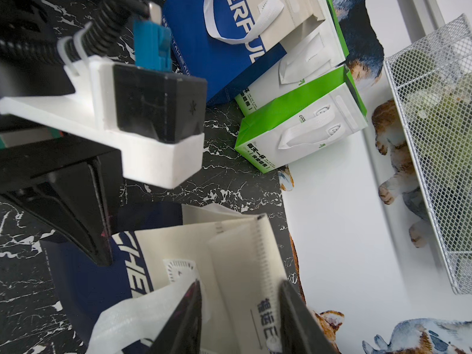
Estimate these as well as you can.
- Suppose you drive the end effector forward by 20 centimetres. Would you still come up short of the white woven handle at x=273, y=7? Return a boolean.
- true
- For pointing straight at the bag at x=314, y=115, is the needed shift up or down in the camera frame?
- up
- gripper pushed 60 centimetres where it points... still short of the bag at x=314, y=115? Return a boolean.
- false
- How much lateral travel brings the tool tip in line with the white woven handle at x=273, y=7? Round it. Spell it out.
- right: four centimetres
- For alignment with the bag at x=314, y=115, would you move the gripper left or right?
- right
